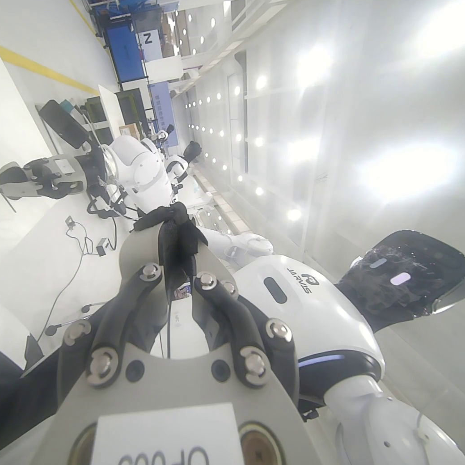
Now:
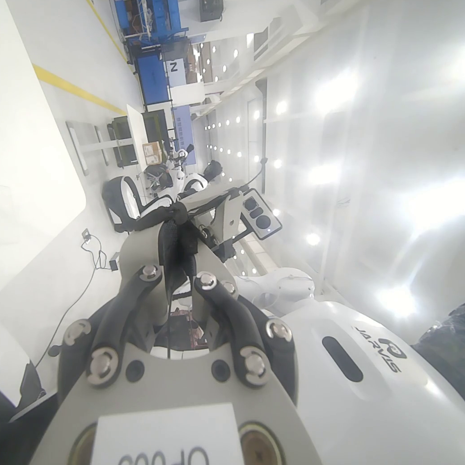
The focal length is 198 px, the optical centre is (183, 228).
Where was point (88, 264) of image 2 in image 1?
[75, 251]
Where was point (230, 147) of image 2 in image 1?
[212, 126]
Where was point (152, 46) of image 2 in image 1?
[122, 15]
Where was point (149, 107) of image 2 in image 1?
[124, 86]
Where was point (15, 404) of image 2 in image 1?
[22, 367]
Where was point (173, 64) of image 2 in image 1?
[147, 35]
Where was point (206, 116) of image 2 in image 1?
[186, 94]
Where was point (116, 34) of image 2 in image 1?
[80, 2]
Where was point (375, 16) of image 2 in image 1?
out of view
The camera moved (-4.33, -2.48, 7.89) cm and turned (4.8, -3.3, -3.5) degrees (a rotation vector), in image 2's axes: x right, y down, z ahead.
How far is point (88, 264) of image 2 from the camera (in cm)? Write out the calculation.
In image 1: (75, 251)
Lens distortion: small
Without the rotation = (75, 251) rotated by (-4.8, 3.3, 3.5) degrees = (87, 261)
Disparity in y = 261 - 264 = -3 px, too small to triangulate
Depth ~ 184.5 cm
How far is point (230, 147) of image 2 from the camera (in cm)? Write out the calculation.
In image 1: (212, 126)
Lens distortion: small
Without the rotation = (212, 126) rotated by (-4.8, 3.3, 3.5) degrees = (228, 147)
Disparity in x = 228 - 230 = -2 px, too small to triangulate
Depth ~ 657.4 cm
